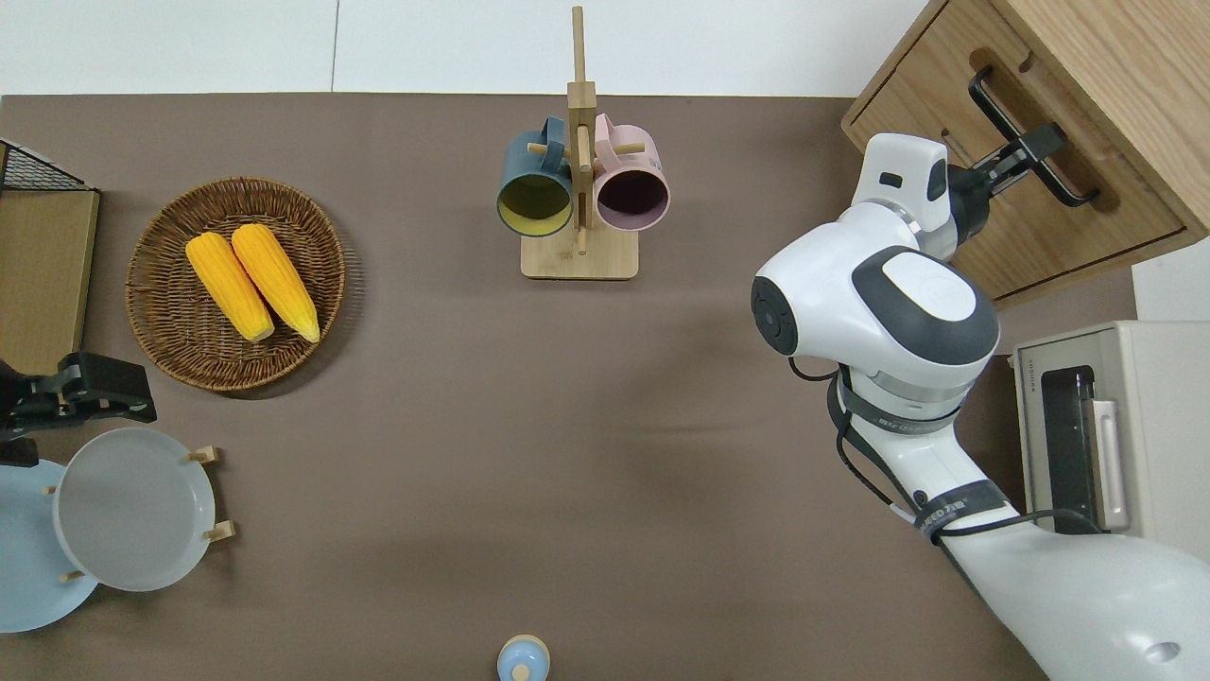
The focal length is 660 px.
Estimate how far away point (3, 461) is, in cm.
48.0
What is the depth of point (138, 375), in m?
0.478
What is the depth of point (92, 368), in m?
0.436
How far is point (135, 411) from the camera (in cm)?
49.9
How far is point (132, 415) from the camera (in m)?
0.494
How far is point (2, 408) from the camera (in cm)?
39.8
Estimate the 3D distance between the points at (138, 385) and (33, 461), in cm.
12.3
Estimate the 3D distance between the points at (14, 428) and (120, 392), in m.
0.060
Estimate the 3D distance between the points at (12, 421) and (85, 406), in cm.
4.0
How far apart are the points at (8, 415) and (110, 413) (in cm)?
7.1
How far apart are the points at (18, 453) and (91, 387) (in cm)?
13.8
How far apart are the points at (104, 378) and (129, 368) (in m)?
0.027
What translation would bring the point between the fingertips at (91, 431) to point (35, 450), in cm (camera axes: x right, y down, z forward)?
-3.9, 1.4, -0.6
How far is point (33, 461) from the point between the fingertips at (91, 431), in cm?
4.3
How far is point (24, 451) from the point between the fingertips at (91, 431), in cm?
4.4
